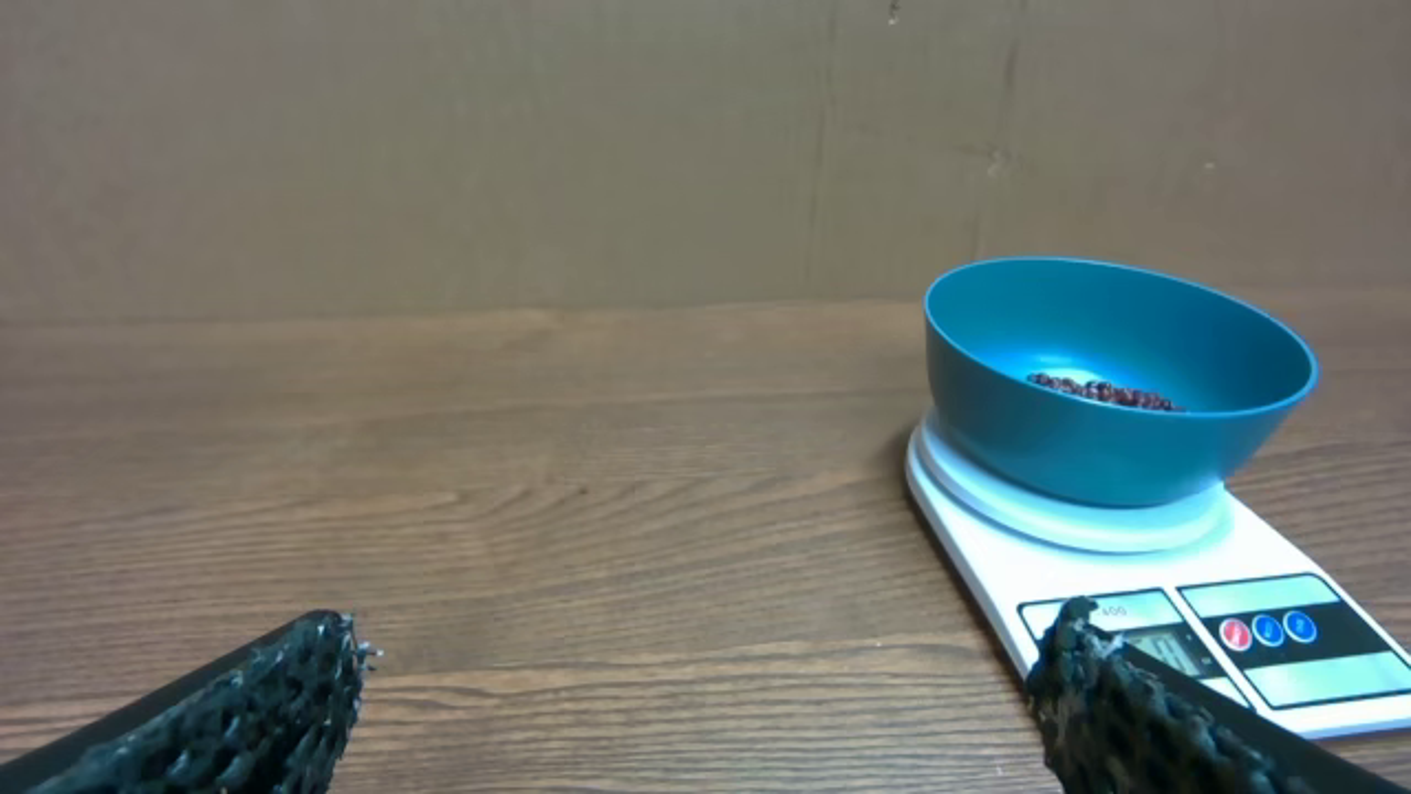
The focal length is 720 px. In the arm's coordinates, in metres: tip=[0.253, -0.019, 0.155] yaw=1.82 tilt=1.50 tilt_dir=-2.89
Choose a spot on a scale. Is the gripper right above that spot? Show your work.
Scale: at (1213, 594)
Spot straight below the gripper: below the image
Offset right in the image ≈ 0.214 m
Offset up in the image ≈ 0.151 m
Image right, in the arm's axes = (cos(yaw), sin(yaw)) = (cos(1.82), sin(1.82)) = (-0.247, 0.969)
Image up, in the arm's axes = (-sin(yaw), cos(yaw)) = (-0.969, -0.247)
Move = offset right × image right + offset up × image up = 0.214 × (-0.247, 0.969) + 0.151 × (-0.969, -0.247) = (-0.199, 0.170) m
Goal = tip + move = (0.253, -0.019) + (-0.199, 0.170) = (0.054, 0.151) m
Length of the move = √((-0.199)² + 0.170²) = 0.262 m
Lined up (within 0.02 m)? 0.262 ≥ 0.02, so no
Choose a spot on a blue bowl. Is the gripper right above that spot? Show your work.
Blue bowl: at (1070, 318)
Spot straight below the gripper: below the image
Offset right in the image ≈ 0.211 m
Offset up in the image ≈ 0.317 m
Image right, in the arm's axes = (cos(yaw), sin(yaw)) = (cos(1.82), sin(1.82)) = (-0.247, 0.969)
Image up, in the arm's axes = (-sin(yaw), cos(yaw)) = (-0.969, -0.247)
Move = offset right × image right + offset up × image up = 0.211 × (-0.247, 0.969) + 0.317 × (-0.969, -0.247) = (-0.359, 0.126) m
Goal = tip + move = (0.253, -0.019) + (-0.359, 0.126) = (-0.106, 0.107) m
Length of the move = √((-0.359)² + 0.126²) = 0.380 m
Lined up (within 0.02 m)? 0.380 ≥ 0.02, so no
